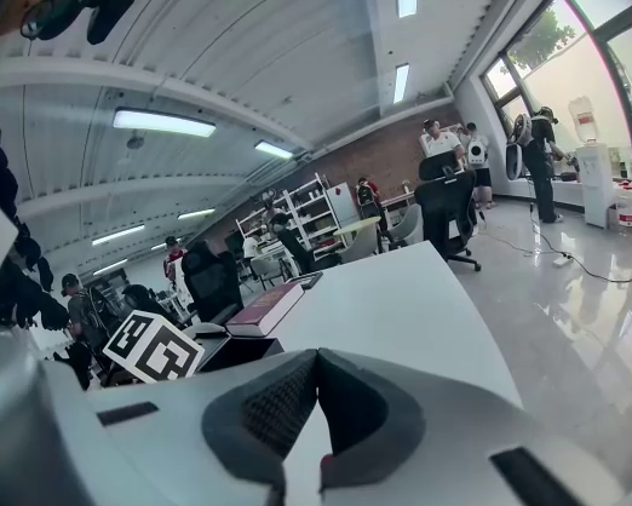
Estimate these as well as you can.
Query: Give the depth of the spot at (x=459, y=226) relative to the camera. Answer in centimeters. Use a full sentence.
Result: In camera coordinates, the spot at (x=459, y=226) has a depth of 124.9 centimeters.
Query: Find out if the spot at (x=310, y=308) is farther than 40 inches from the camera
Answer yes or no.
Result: No.
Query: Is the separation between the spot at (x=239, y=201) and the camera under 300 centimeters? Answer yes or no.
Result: No.
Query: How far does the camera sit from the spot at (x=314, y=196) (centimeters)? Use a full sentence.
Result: The depth of the spot at (x=314, y=196) is 430.2 centimeters.
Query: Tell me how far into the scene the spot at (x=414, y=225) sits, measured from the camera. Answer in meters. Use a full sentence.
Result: In this image, the depth of the spot at (x=414, y=225) is roughly 1.276 meters.
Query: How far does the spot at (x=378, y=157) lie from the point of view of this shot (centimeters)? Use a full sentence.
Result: Along the camera's viewing axis, the spot at (x=378, y=157) is 389.6 centimeters out.
